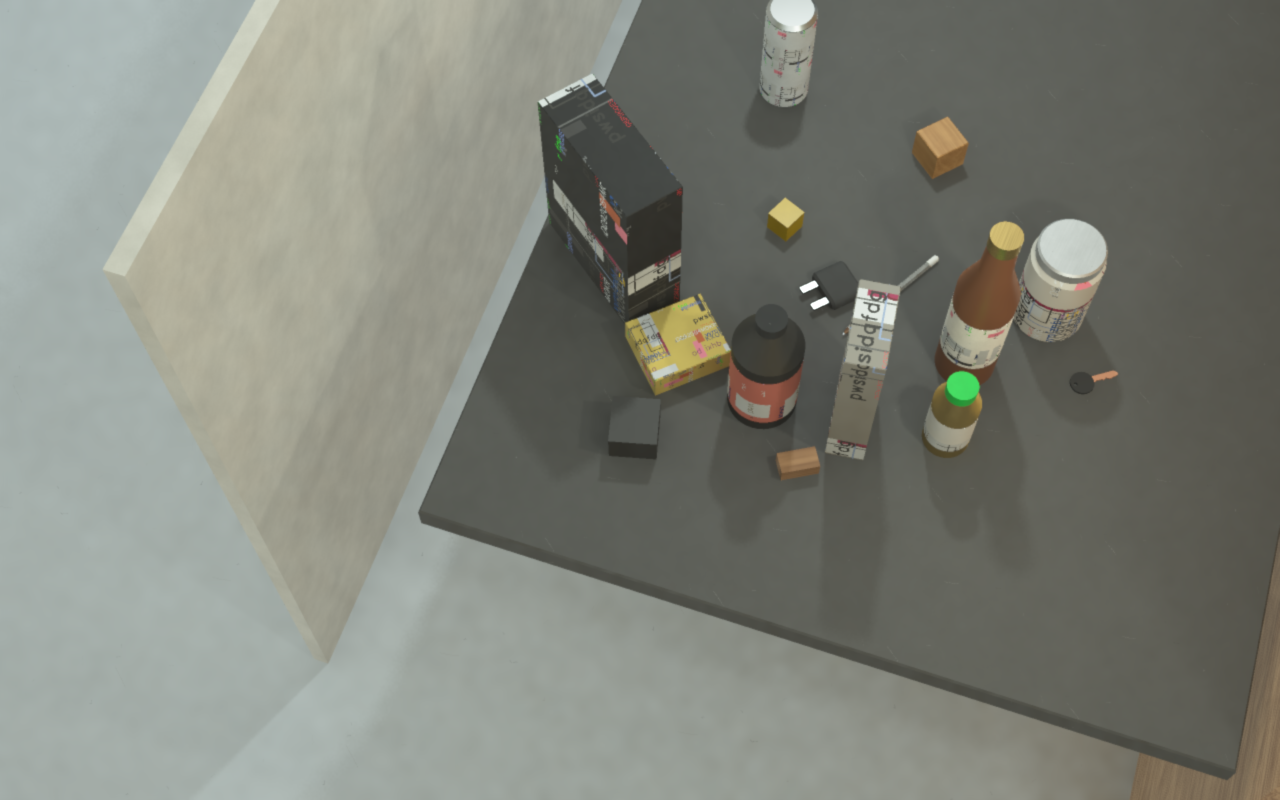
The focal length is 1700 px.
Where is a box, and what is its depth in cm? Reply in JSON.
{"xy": [678, 344], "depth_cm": 168.3}
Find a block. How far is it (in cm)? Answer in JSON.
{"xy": [634, 427], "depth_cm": 163.9}
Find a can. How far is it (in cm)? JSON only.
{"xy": [787, 51], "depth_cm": 176.5}
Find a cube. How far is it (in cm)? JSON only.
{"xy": [785, 219], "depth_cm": 175.5}
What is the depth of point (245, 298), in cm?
160.7
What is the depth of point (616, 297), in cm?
170.5
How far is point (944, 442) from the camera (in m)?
1.630
